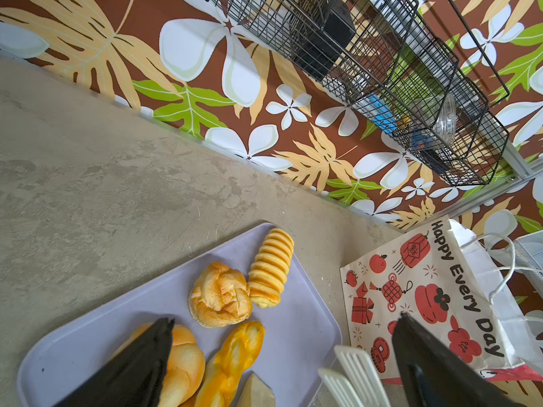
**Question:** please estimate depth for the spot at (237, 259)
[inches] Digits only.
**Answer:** 16.5

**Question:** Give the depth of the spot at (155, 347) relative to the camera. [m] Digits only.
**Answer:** 0.087

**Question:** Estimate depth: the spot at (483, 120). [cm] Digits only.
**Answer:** 46.5

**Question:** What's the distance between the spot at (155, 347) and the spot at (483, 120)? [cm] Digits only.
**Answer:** 66.6

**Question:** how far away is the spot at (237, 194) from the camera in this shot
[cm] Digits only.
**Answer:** 50.0

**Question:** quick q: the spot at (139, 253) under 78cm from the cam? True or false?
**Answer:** true

